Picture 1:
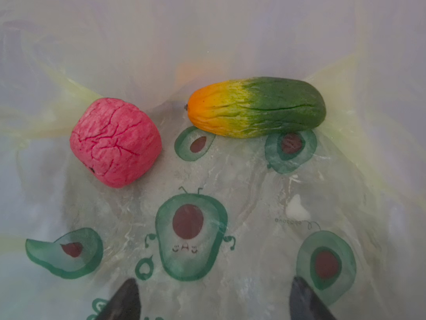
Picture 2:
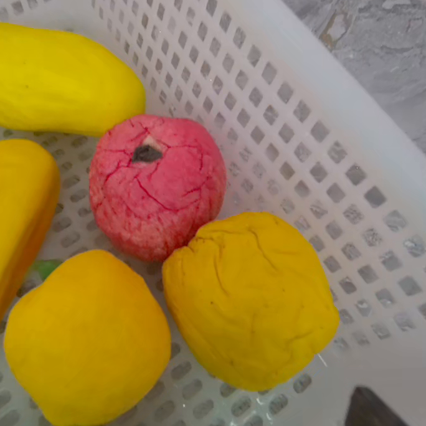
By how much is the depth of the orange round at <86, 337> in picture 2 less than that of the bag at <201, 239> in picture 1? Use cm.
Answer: 5.5 centimetres.
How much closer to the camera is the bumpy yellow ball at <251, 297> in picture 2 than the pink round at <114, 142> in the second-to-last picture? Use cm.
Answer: 4.5 centimetres.
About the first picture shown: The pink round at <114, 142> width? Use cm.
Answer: 6.7 centimetres.
